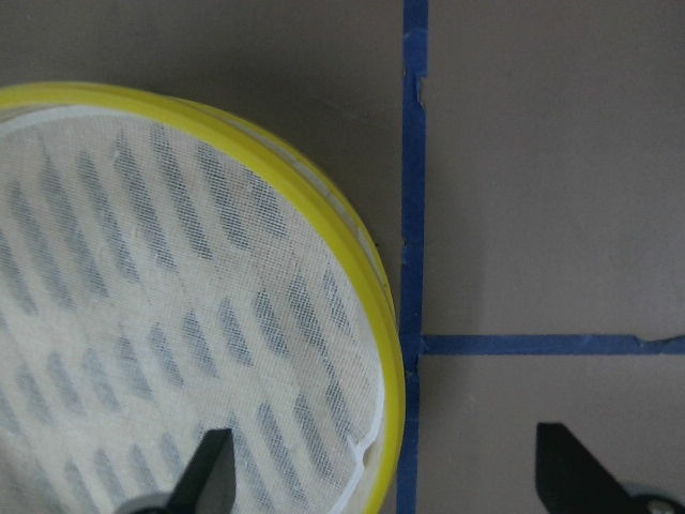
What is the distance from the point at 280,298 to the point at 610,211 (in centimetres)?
14.7

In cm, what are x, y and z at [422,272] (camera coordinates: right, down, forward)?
(3.5, 0.7, 22.4)

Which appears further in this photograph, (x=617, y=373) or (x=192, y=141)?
(x=617, y=373)

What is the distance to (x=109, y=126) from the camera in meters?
0.186

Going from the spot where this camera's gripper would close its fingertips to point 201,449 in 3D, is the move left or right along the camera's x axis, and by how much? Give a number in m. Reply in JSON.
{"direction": "left", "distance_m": 0.049}

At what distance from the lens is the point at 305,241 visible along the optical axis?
0.635 feet

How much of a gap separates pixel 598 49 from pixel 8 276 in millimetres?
260

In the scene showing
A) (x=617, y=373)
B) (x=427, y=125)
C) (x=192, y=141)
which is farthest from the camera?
(x=617, y=373)

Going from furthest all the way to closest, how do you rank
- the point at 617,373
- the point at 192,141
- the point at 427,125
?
the point at 617,373
the point at 427,125
the point at 192,141

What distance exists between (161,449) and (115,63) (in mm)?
168

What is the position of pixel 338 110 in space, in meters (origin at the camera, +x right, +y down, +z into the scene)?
(-0.003, -0.062, 0.210)

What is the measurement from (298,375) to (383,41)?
0.469ft

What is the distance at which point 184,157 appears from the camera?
0.190m

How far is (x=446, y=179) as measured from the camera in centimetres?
21.5

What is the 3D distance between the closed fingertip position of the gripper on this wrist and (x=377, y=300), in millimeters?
44

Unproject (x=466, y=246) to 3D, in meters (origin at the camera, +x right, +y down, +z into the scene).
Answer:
(0.054, -0.005, 0.222)

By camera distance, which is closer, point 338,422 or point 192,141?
point 192,141

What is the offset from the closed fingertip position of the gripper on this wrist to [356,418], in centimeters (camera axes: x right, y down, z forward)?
(-0.7, 1.0, 5.0)

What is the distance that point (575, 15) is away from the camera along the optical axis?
0.199m

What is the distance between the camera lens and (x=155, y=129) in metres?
0.186

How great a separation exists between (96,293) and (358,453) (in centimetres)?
12.7

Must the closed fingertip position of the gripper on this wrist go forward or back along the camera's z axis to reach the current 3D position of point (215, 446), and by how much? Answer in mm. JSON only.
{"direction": "back", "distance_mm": 28}

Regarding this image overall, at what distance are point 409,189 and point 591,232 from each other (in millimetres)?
82

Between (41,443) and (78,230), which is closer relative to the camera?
(78,230)

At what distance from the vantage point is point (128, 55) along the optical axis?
0.208m

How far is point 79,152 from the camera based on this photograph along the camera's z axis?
0.191 metres

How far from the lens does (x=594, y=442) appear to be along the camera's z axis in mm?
242
